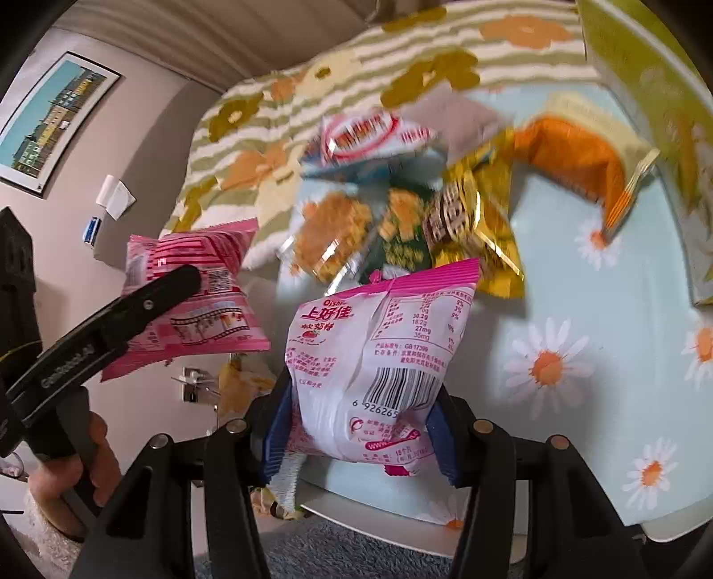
1. how far the spot at (280, 111) from the spot at (544, 295)
(Unit: meters)
approx. 1.117 m
2. Between the spot at (386, 166) and the spot at (544, 295), what's closest to the camera?
the spot at (544, 295)
3. Tell me the distance from the viewpoint to the spot at (578, 426). (Unit: meters)
approx. 0.121 m
4. is the spot at (338, 505) further away than 0.08 m from cam
Return a boolean.
true
5. Does the gap between the lens and the spot at (280, 111) exceed 1.3 m? Return a boolean.
false
6. depth from camera for the spot at (211, 252)
(Unit: meters)
approx. 0.149 m
